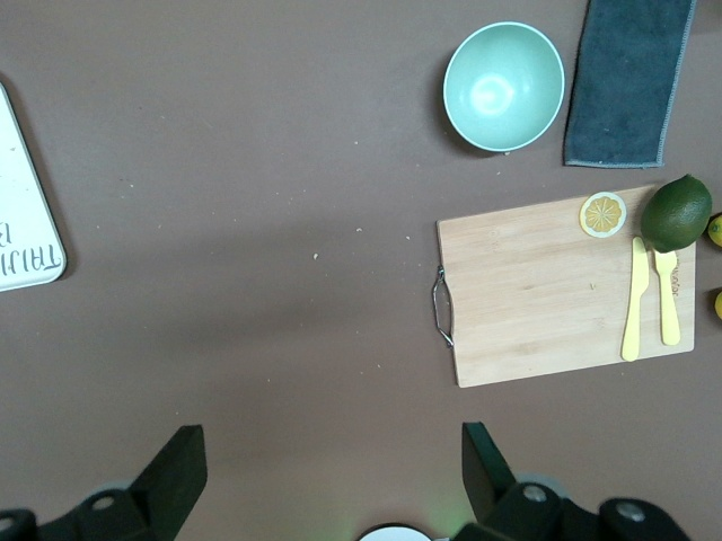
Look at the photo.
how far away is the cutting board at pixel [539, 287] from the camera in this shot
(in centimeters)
57.3
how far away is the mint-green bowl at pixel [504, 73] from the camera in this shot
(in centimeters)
51.1
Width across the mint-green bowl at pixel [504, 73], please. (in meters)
0.135
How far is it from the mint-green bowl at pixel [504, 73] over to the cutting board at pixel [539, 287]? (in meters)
0.270
